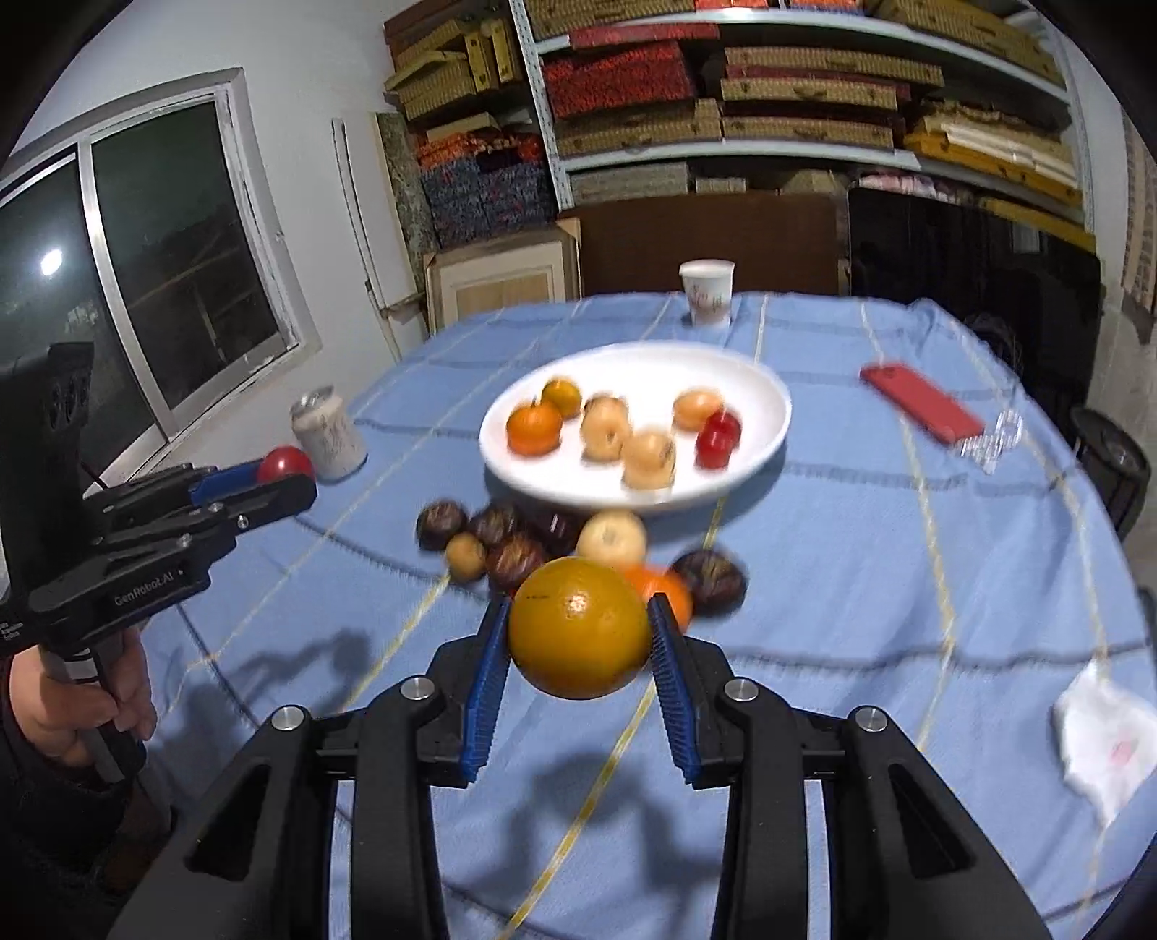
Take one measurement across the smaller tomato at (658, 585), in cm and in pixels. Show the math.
Real size ≈ 3.6 cm
Edges: (636, 566), (691, 614)
Size in the image = √((691 − 636)² + (614 − 566)²) = 73 px
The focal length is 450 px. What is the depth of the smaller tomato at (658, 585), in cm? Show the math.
Depth = focal length × real size / size in the image = 450 × 3.6 / 73 = 22.2 cm
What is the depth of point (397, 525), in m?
0.351
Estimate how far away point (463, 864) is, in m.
0.144
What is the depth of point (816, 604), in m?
0.222
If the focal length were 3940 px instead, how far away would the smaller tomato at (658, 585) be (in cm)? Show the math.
Depth = focal length × real size / size in the image = 3940 × 3.6 / 73 = 194.3 cm
